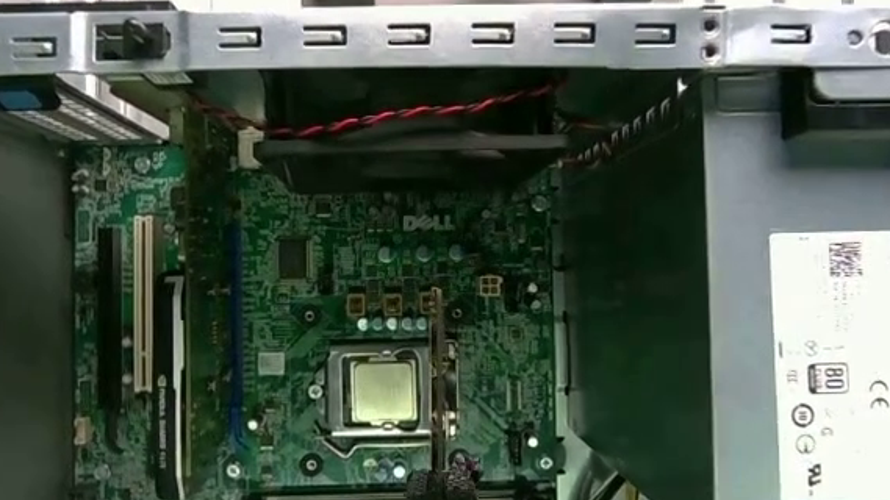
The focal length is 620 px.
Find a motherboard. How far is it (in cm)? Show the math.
Location: (252, 386)
Edges: (75, 366), (552, 366)
Span in the image = 552 − 75 = 477 px
Real span ≈ 24.3 cm
Depth = focal length × real span / span in the image = 620 × 24.3 / 477 = 31.6 cm
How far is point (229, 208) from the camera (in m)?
0.306
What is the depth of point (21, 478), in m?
0.270
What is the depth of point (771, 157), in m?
0.178
